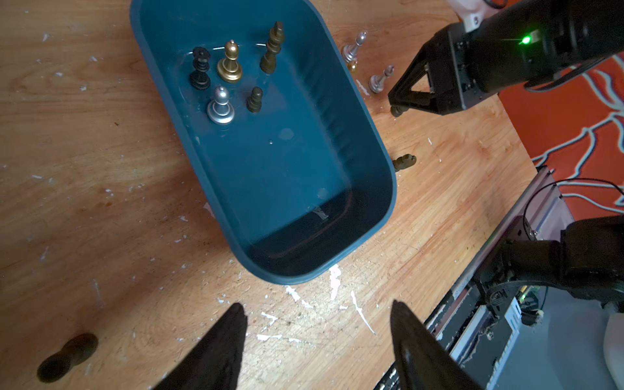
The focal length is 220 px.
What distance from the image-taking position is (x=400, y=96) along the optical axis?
0.272 m

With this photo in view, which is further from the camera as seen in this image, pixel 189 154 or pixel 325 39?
pixel 325 39

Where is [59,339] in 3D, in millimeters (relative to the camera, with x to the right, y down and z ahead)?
(-174, 96, 148)

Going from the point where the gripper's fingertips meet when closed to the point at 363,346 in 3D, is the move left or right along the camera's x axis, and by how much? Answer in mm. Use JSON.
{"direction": "right", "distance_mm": 51}

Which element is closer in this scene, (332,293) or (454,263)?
(332,293)

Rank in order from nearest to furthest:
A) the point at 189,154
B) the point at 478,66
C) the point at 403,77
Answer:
the point at 189,154, the point at 478,66, the point at 403,77

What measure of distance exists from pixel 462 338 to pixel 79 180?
0.452m

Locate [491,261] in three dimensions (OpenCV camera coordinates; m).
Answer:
(0.286, 0.111, 0.355)

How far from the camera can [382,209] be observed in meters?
0.211

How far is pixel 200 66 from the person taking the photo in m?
0.195

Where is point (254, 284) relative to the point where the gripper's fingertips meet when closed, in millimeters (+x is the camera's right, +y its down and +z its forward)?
(-57, 34, 110)

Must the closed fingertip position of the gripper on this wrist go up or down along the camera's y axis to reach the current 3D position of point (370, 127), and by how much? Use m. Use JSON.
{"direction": "up", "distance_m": 0.109}

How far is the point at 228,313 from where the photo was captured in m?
0.084

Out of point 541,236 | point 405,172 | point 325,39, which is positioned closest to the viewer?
point 325,39

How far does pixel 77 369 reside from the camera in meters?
0.148

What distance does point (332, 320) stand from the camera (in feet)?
0.749

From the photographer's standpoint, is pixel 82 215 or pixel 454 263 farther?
pixel 454 263

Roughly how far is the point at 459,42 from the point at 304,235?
0.743ft

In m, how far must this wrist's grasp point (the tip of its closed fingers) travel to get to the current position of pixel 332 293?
0.151

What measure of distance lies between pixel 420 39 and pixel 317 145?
1.089ft

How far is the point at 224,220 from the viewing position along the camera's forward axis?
0.144m

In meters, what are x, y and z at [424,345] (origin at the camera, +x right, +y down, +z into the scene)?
(0.034, 0.047, 0.069)

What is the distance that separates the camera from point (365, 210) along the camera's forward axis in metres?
0.235

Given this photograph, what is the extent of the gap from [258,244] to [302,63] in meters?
0.200

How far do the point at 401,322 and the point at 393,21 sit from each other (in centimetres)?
46.3

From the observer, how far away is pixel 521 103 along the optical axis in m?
0.517

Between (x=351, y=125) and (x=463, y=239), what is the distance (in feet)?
0.848
